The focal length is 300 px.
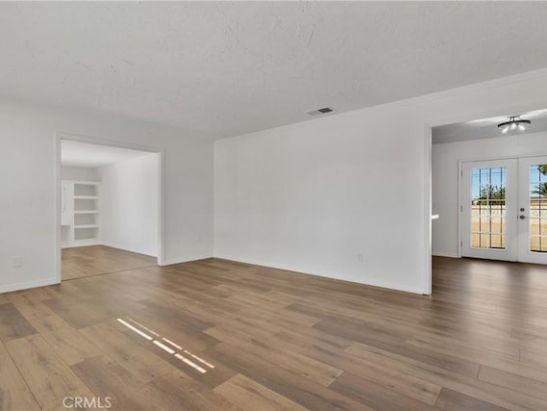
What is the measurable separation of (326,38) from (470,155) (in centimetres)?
565

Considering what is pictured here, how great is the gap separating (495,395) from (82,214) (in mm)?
9850

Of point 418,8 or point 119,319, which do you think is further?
point 119,319

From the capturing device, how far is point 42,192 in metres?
4.04

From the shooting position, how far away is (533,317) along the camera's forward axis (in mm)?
3130

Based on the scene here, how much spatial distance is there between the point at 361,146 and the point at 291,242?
1.97 meters

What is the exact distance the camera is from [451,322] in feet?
9.70

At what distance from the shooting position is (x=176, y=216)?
5.70 meters

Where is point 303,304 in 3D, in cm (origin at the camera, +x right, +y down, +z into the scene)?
(34, 115, 346)

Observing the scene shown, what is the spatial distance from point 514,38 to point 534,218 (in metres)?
4.99

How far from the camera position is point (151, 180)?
6724 millimetres

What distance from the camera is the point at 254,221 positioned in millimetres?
5794

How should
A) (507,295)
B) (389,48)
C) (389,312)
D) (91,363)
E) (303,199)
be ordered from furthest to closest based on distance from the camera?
(303,199) > (507,295) > (389,312) > (389,48) > (91,363)

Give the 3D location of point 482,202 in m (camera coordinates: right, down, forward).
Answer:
(4.52, -0.06, 6.62)

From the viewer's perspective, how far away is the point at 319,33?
241 centimetres

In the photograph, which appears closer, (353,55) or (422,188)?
(353,55)

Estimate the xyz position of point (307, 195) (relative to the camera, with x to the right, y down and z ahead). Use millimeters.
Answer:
(561, -162, 5033)

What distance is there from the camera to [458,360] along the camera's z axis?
2.25m

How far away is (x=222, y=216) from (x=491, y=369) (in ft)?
16.5

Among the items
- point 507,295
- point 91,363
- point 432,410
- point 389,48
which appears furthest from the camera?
point 507,295

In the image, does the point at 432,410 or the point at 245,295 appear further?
the point at 245,295

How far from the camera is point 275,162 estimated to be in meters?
5.48

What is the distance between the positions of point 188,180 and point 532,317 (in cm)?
543
